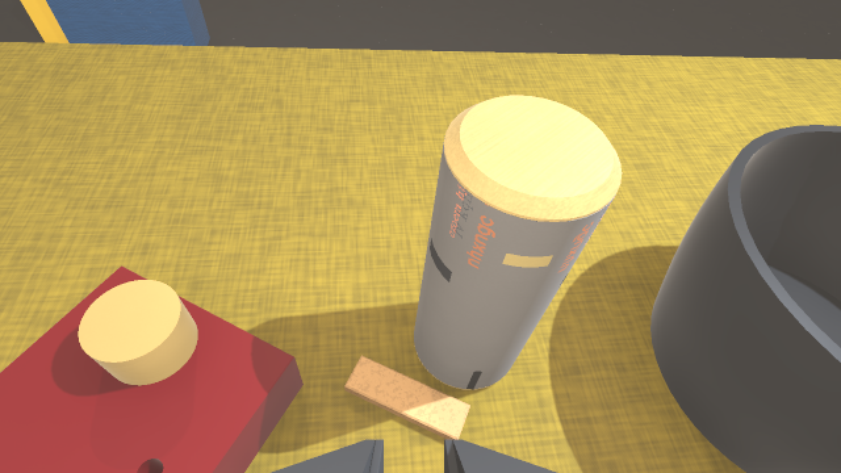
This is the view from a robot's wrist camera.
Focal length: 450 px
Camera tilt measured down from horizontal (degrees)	51
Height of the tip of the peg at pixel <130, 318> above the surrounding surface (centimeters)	2.2
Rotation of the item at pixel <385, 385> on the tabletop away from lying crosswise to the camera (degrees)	23
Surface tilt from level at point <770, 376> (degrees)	84
